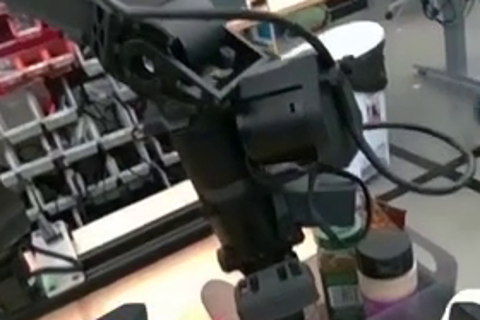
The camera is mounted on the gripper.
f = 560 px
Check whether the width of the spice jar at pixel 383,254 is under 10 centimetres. yep
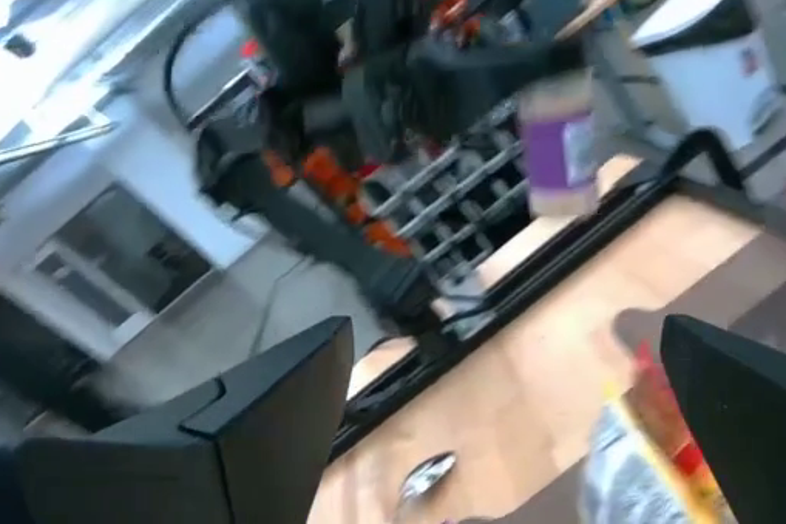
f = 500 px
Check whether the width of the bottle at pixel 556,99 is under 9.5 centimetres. yep
